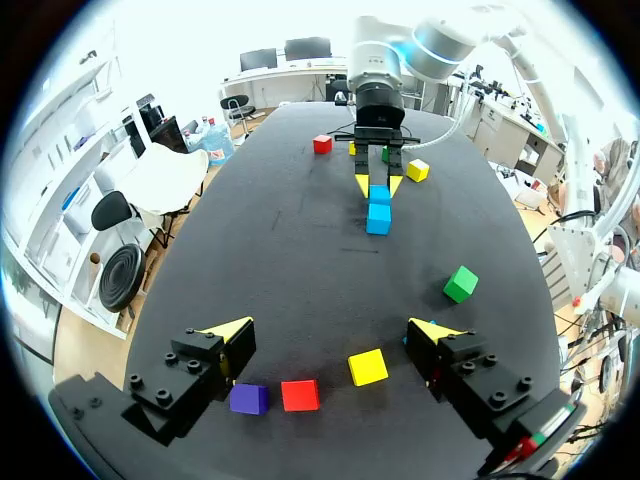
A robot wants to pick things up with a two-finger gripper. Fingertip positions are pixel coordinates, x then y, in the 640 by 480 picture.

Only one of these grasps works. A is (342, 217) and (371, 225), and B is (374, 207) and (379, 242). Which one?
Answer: B

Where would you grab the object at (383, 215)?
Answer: [[358, 221], [394, 225]]

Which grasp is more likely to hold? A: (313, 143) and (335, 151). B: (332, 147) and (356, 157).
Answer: A

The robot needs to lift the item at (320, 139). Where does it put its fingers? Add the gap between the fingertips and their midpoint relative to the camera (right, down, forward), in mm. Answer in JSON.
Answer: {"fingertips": [[310, 146], [331, 151]], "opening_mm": 56, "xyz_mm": [-19, -209, 427]}

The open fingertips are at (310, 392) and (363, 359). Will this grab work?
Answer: No

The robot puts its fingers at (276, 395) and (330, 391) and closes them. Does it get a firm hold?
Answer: Yes

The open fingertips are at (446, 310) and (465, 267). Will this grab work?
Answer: Yes

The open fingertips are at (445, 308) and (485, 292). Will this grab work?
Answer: No

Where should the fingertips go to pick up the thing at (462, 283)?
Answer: [[442, 276], [472, 299]]

